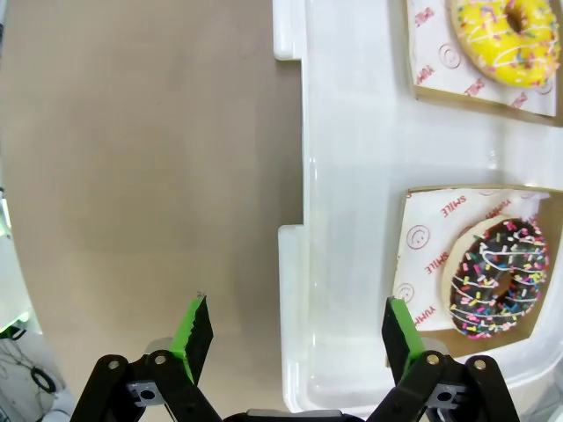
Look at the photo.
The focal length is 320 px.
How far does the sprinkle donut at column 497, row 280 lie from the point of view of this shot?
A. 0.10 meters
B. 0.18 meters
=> B
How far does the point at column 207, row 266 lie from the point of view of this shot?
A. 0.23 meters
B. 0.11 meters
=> A
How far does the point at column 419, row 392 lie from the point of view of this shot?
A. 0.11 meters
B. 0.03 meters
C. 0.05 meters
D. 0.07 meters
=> D
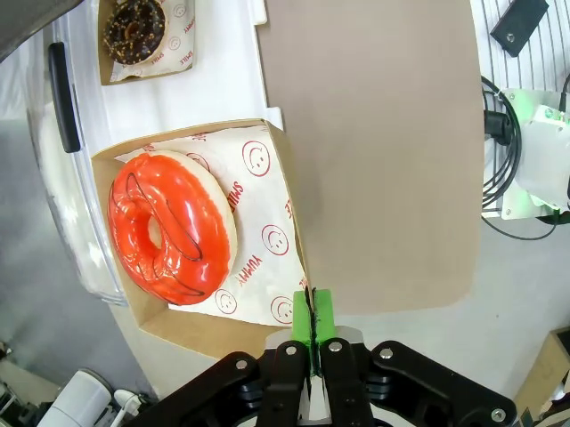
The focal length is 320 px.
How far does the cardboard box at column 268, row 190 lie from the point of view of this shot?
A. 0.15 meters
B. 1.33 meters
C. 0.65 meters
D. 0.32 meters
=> A
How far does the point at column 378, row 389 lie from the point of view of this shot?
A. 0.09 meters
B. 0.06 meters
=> A
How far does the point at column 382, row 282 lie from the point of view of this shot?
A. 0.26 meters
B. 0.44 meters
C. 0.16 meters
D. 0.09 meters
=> B
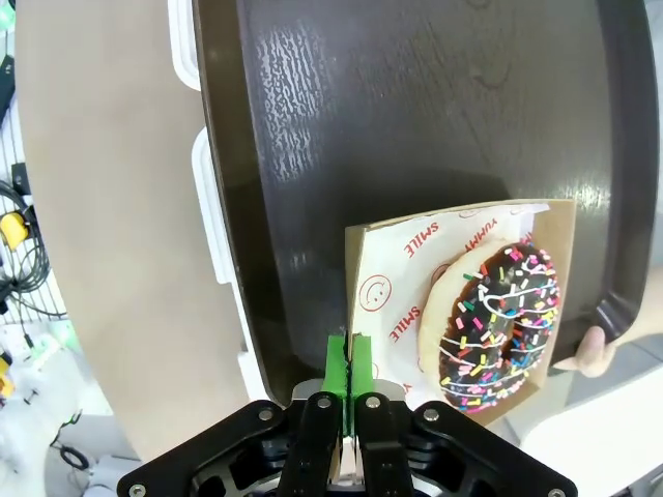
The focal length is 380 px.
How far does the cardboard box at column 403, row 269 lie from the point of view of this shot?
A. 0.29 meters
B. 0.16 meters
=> B
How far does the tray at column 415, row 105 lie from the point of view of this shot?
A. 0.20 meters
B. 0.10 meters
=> A
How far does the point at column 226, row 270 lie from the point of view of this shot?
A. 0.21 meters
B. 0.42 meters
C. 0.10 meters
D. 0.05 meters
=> B
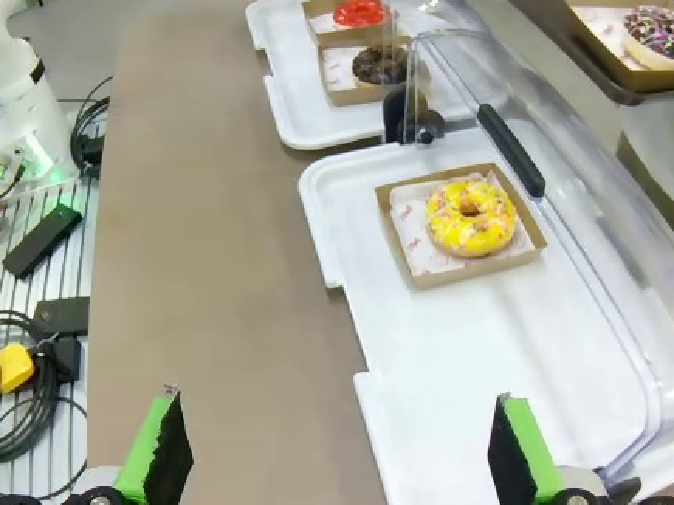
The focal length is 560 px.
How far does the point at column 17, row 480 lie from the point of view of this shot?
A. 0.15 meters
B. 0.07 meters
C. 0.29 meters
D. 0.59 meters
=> D
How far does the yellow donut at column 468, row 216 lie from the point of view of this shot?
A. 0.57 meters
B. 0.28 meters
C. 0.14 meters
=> A
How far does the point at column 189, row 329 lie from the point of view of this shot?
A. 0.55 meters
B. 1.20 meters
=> A
